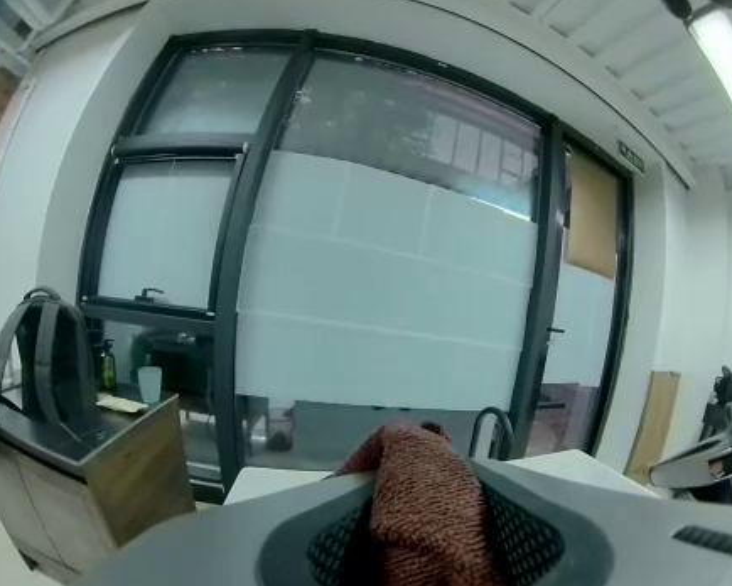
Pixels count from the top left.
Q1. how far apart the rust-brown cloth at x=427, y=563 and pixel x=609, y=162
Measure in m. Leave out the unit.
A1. 2.491

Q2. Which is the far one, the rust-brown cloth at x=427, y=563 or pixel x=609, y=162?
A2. pixel x=609, y=162

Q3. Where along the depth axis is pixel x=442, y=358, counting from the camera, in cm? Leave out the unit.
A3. 123.0

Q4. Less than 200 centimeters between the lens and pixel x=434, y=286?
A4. yes

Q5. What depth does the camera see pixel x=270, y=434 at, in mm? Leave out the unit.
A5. 1166

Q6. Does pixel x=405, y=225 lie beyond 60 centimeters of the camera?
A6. yes

